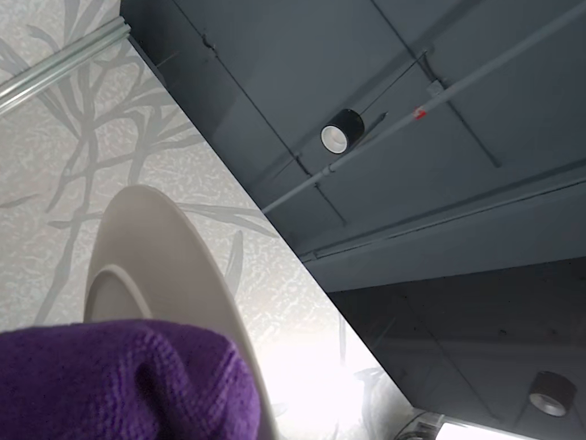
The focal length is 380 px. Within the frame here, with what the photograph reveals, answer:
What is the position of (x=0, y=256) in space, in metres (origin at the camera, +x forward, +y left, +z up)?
(0.574, 0.511, -0.059)

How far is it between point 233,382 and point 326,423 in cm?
83.2

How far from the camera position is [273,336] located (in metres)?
0.803

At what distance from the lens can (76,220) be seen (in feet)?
2.145

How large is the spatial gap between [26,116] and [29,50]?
11.3 cm

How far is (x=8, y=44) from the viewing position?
55.1 cm

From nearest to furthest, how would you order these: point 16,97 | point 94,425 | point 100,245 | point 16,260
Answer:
point 94,425 < point 100,245 < point 16,260 < point 16,97

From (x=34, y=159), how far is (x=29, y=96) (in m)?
0.118

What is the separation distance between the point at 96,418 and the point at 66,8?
0.754m

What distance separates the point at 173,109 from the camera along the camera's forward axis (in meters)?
0.800

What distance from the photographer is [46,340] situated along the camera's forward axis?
0.072m

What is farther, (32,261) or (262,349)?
(262,349)

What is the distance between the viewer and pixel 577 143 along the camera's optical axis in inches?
89.34

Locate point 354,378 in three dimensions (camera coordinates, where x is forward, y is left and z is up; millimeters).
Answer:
(878, -124, -326)

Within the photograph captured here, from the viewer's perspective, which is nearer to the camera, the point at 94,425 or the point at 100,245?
the point at 94,425

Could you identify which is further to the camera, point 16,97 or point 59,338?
point 16,97

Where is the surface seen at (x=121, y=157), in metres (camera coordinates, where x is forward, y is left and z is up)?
(0.723, 0.347, 0.118)

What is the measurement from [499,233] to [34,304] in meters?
2.460

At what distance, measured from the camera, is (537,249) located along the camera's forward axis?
239.5cm

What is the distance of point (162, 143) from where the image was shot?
77.3cm

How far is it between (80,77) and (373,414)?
91.2 centimetres

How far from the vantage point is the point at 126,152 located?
72.9 centimetres

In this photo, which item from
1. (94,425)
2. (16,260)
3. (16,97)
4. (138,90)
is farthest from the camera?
(138,90)
